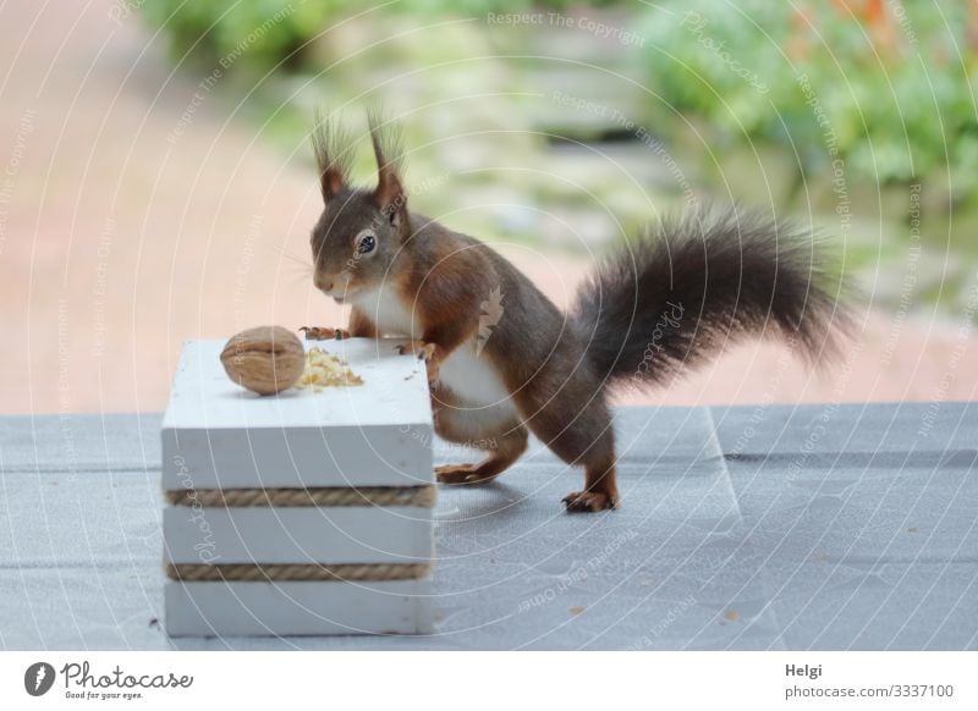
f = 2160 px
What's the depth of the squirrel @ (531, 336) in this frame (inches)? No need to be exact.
45 inches.
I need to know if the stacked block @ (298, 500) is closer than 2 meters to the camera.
Yes.
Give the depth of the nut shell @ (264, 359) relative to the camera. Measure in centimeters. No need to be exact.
101 centimeters.
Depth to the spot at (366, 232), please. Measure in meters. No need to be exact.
1.09 meters.
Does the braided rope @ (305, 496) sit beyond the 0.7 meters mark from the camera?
Yes.
